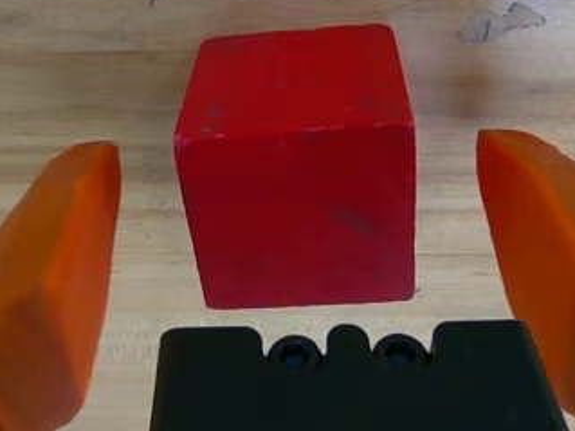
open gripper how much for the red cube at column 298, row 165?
about 37 mm
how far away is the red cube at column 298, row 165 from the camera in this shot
about 109 mm
